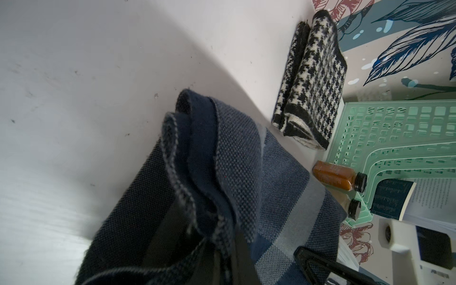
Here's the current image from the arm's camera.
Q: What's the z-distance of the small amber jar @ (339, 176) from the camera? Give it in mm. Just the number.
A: 384
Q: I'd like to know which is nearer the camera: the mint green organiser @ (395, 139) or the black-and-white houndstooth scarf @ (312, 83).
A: black-and-white houndstooth scarf
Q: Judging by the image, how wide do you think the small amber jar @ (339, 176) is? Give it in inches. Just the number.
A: 2
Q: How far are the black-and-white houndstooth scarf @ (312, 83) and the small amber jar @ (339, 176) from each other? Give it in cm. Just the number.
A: 24
